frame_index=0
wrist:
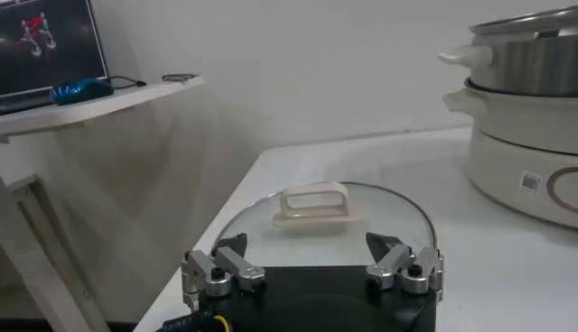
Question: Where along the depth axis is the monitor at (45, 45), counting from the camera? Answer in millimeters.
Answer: 719 mm

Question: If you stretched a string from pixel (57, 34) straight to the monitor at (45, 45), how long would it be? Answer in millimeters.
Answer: 48 mm

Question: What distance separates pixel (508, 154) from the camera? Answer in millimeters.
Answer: 347 mm

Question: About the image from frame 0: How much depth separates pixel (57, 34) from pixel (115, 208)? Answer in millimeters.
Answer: 314 mm

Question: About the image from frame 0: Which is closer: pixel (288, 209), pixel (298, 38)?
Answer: Pixel (288, 209)

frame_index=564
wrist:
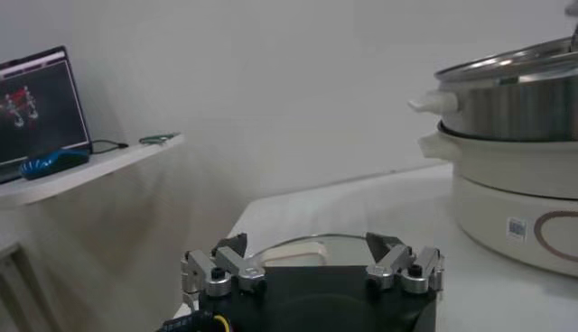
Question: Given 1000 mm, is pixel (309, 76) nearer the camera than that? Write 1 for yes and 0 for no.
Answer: 1

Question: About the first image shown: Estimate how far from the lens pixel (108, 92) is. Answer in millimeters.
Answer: 501 mm

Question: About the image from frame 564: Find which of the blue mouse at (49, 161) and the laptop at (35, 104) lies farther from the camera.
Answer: The laptop

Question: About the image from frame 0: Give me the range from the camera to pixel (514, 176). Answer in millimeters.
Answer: 346 mm

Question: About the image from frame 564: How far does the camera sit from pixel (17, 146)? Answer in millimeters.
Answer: 747 mm

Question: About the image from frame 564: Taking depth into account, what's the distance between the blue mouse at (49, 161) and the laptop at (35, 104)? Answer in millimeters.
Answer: 411 mm

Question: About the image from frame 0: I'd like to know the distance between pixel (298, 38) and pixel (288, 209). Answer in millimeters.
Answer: 470 mm

